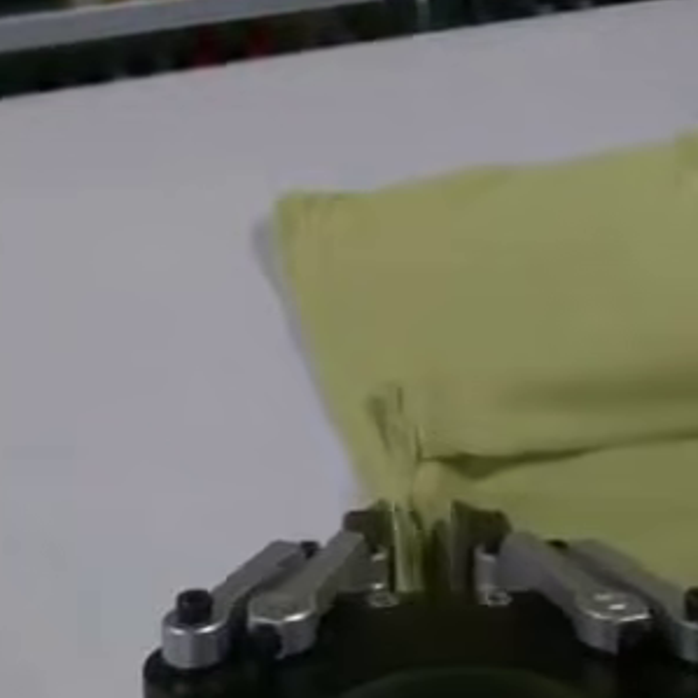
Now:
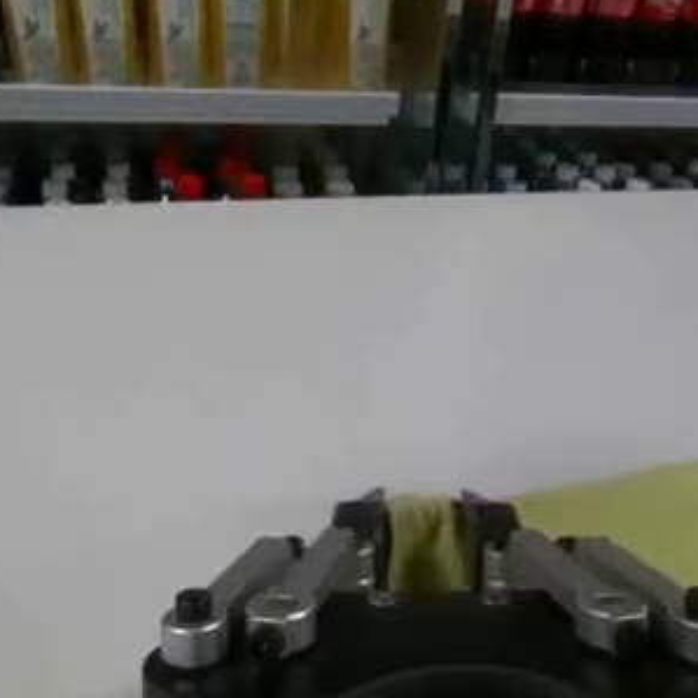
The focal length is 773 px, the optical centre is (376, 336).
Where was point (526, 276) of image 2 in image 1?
[424, 87]
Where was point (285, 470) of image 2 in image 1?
[241, 201]
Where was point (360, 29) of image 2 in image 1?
out of view
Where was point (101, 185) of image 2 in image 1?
hidden
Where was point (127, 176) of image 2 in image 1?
hidden
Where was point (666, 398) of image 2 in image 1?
[493, 145]
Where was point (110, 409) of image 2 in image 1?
[143, 185]
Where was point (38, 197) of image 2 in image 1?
hidden
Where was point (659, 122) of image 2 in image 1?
out of view
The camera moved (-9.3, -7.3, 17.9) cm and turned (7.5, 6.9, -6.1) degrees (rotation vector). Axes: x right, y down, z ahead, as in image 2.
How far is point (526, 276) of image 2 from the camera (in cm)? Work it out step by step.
In image 1: (424, 87)
Lens distortion: small
Corrected for the turn = (424, 87) rotated by (-7.5, -6.9, 6.1) degrees = (351, 196)
Disparity in x = 351 - 526 = -175 px
Pixels from centre = 351 - 376 = -25 px
Depth = (focal length × move right - pixels from centre × move ahead) / disparity = (773 × (-9.3) - (-25) × 17.9) / (-175) = (-7188.9 - (-447.5)) / (-175) = -6741.4 / (-175) = 38.5 cm
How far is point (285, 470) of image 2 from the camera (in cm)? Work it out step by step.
In image 1: (241, 201)
Lens distortion: small
Corrected for the turn = (241, 201) rotated by (-7.5, -6.9, 6.1) degrees = (156, 282)
Disparity in y = 282 - 470 = -188 px
Pixels from centre = 282 - 336 = -54 px
Depth = (focal length × move down - pixels from centre × move ahead) / disparity = (773 × (-7.3) - (-54) × 17.9) / (-188) = (-5642.9 - (-966.6)) / (-188) = -4676.3 / (-188) = 24.9 cm
